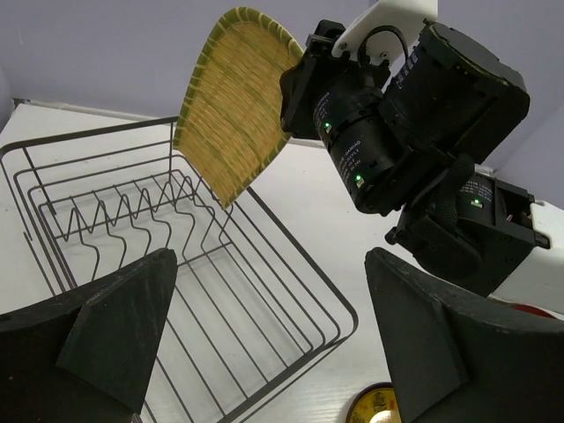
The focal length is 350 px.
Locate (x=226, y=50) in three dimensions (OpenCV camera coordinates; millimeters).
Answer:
(-67, -192, 397)

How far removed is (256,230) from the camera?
56.1 centimetres

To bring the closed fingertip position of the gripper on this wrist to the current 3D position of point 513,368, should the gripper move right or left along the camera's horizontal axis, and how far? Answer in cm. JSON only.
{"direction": "right", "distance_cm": 4.4}

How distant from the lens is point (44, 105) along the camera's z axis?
62.9cm

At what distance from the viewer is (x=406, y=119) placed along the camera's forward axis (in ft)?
0.672

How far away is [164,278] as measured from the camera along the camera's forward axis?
0.136 meters

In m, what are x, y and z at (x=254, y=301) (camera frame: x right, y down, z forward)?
(-0.042, 0.118, 0.477)

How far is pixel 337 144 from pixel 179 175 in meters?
0.407

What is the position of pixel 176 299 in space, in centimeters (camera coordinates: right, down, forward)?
(-14.0, 10.7, 44.6)

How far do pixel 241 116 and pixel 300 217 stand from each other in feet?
0.834

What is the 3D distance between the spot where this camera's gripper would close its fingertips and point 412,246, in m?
0.126

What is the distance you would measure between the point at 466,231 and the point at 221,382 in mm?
316

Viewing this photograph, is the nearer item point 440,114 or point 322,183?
point 440,114

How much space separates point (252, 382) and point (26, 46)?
0.643m

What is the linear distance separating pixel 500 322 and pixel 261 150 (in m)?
0.345

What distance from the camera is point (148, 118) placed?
691 mm

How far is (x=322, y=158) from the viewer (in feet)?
2.490

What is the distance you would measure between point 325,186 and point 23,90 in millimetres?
591

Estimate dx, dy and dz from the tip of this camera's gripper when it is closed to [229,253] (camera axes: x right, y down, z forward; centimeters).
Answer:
(-7.7, 3.9, 36.8)

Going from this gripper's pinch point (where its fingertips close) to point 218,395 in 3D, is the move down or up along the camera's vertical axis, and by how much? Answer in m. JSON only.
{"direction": "down", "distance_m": 0.186}

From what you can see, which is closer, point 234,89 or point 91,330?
point 91,330

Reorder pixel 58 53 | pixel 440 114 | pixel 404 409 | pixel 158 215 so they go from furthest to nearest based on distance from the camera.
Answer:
pixel 58 53
pixel 158 215
pixel 440 114
pixel 404 409

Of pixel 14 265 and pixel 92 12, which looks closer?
pixel 14 265

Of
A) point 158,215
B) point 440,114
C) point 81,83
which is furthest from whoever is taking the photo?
point 81,83

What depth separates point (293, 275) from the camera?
20.53 inches

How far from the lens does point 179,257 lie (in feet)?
1.601

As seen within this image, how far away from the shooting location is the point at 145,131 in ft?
2.119
